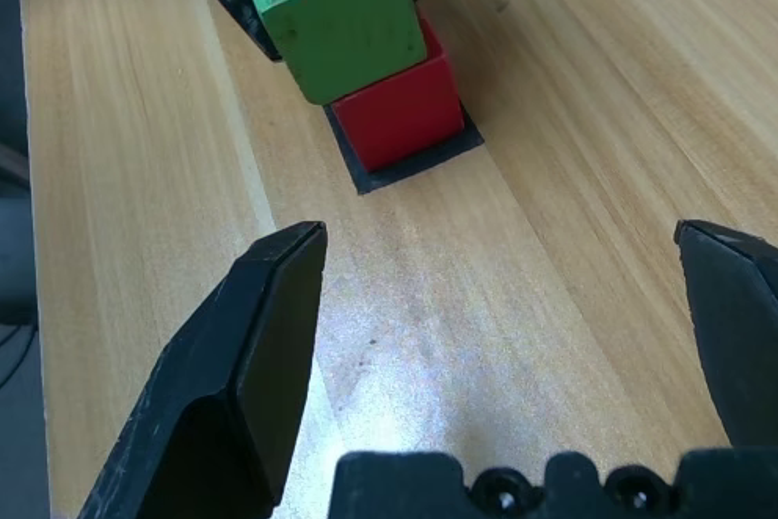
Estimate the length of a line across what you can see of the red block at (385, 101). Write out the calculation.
True span: about 3.9 cm
Edges: (340, 125), (451, 69)
Apparent span = sqrt((451 - 340)^2 + (125 - 69)^2) = 124 px
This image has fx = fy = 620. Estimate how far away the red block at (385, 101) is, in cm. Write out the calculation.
Depth = focal length * true span / apparent span = 620 * 3.9 / 124 = 19.5 cm
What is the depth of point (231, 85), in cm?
25.4
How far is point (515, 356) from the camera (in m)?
0.177
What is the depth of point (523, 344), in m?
0.179
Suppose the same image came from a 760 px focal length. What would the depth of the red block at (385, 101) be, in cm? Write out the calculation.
Depth = focal length * true span / apparent span = 760 * 3.9 / 124 = 23.9 cm
